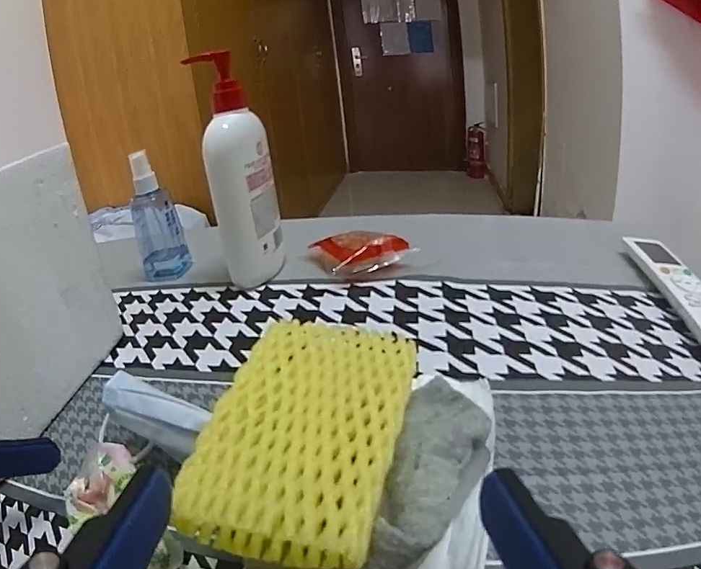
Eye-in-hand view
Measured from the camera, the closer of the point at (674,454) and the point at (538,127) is the point at (674,454).
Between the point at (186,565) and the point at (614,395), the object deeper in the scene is the point at (614,395).
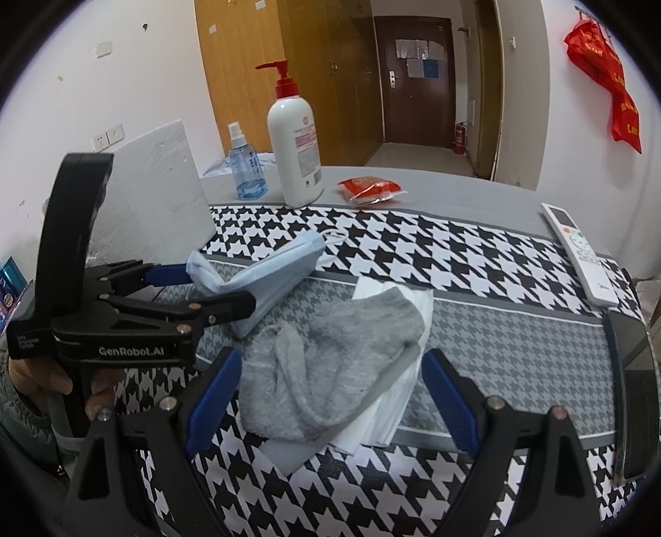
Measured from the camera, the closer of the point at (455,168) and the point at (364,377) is the point at (364,377).
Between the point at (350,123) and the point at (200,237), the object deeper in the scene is the point at (350,123).
